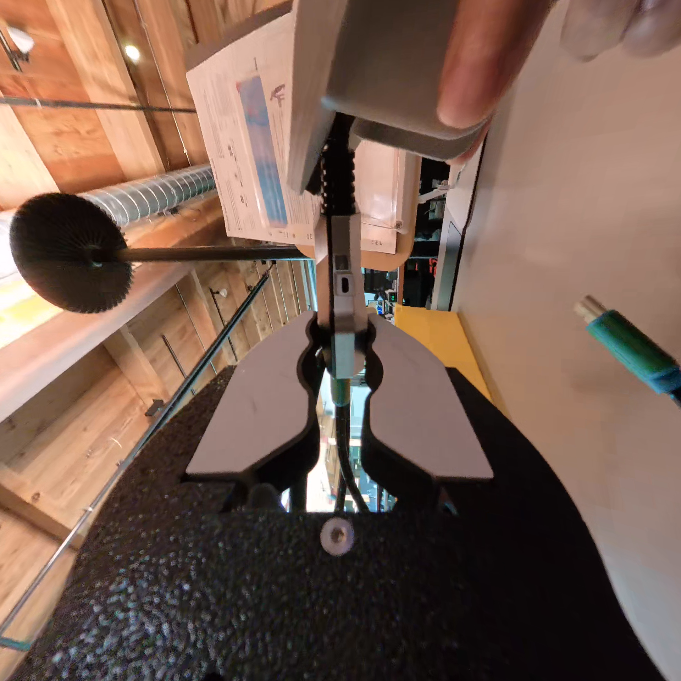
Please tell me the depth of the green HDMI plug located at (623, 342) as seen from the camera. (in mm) Around 106 mm.
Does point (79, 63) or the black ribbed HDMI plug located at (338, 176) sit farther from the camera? The more distant is point (79, 63).
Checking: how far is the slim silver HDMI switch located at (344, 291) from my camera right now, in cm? Estimated at 10.8 cm.
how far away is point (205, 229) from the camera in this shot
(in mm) 3365 mm or so.
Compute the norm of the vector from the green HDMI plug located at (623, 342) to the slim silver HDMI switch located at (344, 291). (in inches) My estimate is 4.1 in.
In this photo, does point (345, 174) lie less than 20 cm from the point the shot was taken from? yes
